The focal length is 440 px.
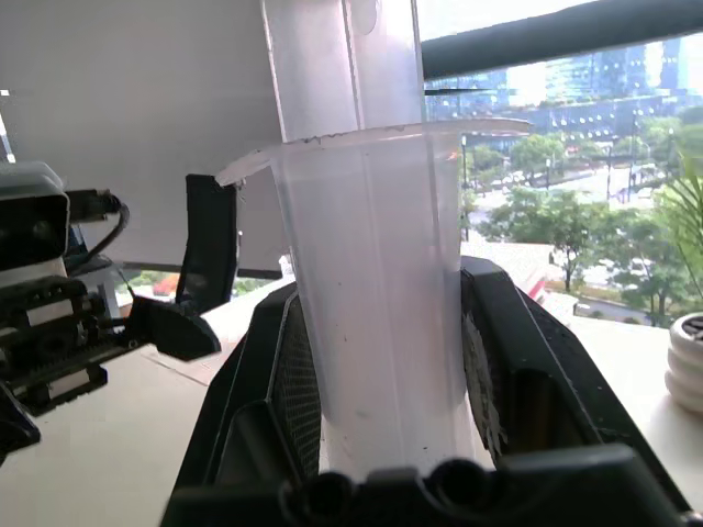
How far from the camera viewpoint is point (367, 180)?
2.95 inches

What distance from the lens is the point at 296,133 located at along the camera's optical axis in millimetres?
81

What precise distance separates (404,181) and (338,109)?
0.057ft

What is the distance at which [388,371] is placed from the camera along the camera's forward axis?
85 mm

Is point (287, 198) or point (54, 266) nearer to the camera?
point (287, 198)

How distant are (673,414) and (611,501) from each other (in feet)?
1.38

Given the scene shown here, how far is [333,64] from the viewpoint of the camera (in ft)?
0.25

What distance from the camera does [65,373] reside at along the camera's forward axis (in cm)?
18.8

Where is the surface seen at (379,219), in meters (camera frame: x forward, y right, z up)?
(0.077, 0.006, 0.008)

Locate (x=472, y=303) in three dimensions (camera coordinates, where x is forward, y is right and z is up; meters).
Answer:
(0.078, 0.023, -0.007)

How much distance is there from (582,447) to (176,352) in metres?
0.17

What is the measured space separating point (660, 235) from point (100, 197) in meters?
0.94

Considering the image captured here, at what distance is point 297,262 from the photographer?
8.4cm

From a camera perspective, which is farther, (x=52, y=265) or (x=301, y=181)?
(x=52, y=265)

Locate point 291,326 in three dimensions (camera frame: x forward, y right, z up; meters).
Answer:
(0.083, -0.010, -0.012)

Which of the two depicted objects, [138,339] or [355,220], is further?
[138,339]

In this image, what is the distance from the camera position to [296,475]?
65 millimetres

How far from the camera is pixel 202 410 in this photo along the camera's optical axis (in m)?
0.06

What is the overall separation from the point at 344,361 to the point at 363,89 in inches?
2.01

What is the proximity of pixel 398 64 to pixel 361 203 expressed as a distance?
2.6 centimetres

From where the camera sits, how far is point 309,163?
0.08m
